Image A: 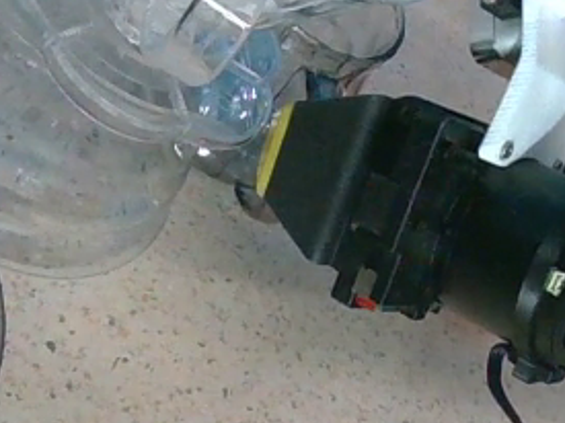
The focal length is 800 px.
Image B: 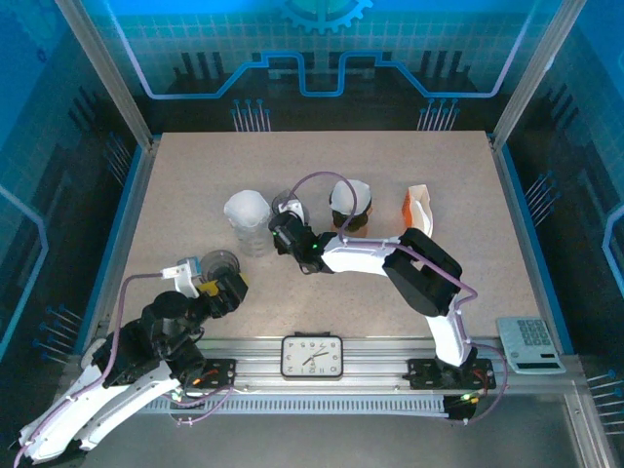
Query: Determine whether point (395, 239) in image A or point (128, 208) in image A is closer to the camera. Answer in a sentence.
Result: Of point (395, 239) in image A and point (128, 208) in image A, nearest the camera position is point (395, 239) in image A.
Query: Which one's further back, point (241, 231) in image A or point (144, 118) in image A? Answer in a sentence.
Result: Of point (241, 231) in image A and point (144, 118) in image A, the one sitting further away is point (241, 231) in image A.
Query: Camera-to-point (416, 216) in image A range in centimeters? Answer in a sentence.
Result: From where the picture was taken, point (416, 216) in image A is about 24.4 centimeters away.
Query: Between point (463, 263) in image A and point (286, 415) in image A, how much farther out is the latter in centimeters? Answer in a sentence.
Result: Compared with point (463, 263) in image A, point (286, 415) in image A is farther from the lens by 9.5 centimeters.
